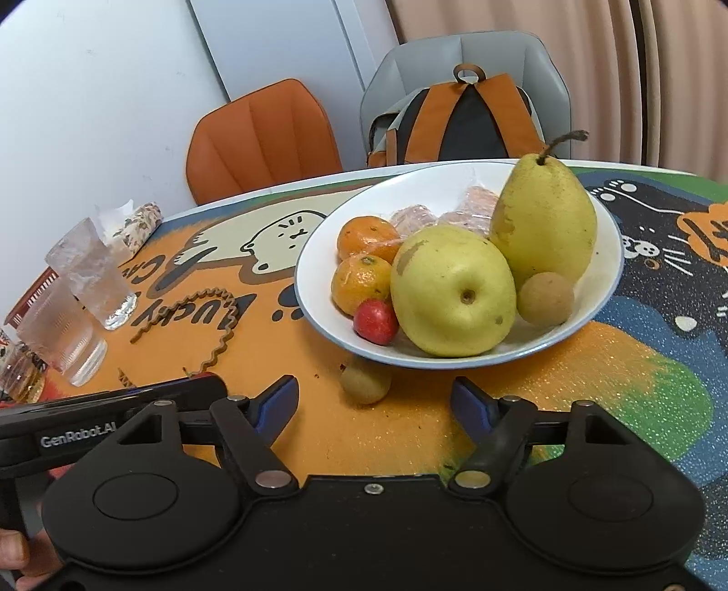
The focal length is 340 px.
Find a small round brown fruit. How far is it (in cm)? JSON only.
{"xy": [544, 302], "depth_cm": 13.8}
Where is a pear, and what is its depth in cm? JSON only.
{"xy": [544, 216], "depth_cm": 13.6}
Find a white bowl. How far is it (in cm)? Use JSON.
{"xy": [438, 187], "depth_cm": 27.1}
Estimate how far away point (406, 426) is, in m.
0.160
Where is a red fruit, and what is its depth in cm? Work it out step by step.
Position in the image: (375, 318)
Endpoints: (355, 310), (397, 331)
Size in the image = √((397 - 355)² + (331 - 310)²) = 47 px
Actual size ≈ 2.4 cm
Depth = focal length · actual size / size in the image = 340 · 2.4 / 47 = 17.4 cm
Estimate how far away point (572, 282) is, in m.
0.151
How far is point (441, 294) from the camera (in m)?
0.134
